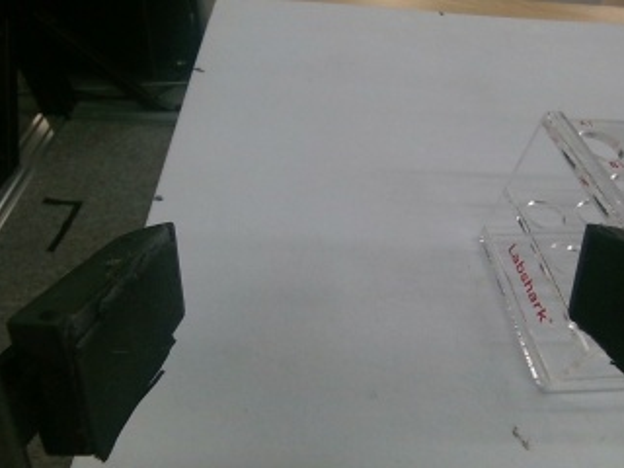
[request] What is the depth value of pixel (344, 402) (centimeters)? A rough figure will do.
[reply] The range from the camera to pixel (344, 402) is 15cm.
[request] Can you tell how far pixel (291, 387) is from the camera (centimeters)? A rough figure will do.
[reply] Pixel (291, 387) appears at a camera distance of 16cm.
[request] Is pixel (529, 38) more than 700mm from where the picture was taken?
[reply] No
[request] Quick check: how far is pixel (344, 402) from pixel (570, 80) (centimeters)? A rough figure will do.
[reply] From pixel (344, 402) to pixel (570, 80) it is 31cm.
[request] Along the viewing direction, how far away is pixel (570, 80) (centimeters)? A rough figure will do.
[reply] Seen from the camera, pixel (570, 80) lies at a depth of 32cm.
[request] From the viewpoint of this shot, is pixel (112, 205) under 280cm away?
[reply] Yes
